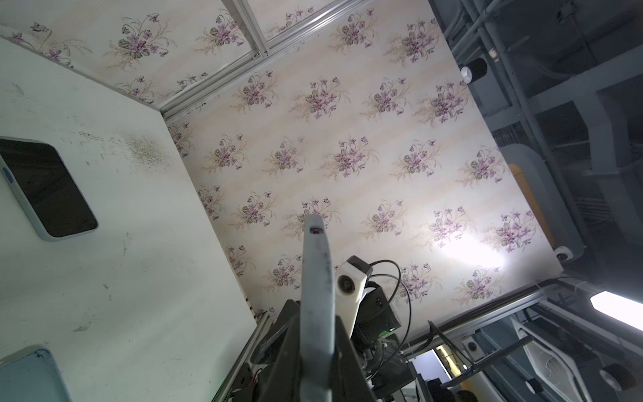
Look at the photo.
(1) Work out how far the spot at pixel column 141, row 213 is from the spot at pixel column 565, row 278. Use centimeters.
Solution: 116.8 centimeters.
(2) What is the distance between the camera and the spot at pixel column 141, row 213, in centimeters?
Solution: 48.5 centimeters.
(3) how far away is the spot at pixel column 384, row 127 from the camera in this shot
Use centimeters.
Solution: 76.5 centimeters.
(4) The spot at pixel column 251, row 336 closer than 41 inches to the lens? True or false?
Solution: True.
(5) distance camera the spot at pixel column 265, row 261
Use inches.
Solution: 31.5 inches.
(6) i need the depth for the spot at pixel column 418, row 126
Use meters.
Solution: 0.759 meters.
